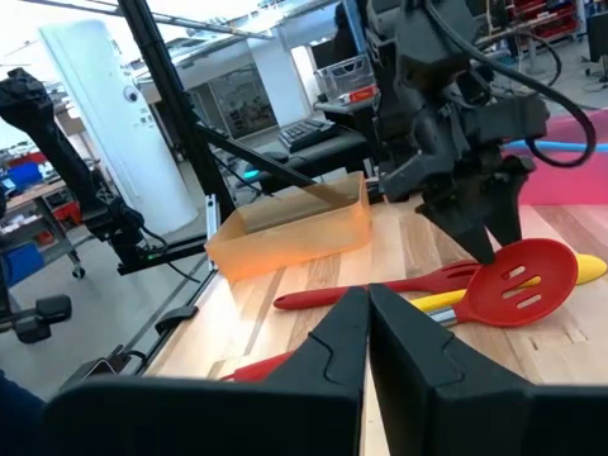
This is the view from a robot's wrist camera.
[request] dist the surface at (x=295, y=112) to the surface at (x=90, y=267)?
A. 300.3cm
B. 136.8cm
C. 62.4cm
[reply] A.
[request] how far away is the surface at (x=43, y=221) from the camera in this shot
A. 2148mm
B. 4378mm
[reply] B.
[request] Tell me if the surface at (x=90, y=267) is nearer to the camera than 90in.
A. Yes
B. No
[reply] B.
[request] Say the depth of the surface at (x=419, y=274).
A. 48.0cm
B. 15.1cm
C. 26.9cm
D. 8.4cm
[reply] A.
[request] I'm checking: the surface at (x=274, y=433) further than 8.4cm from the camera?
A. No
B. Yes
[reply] A.
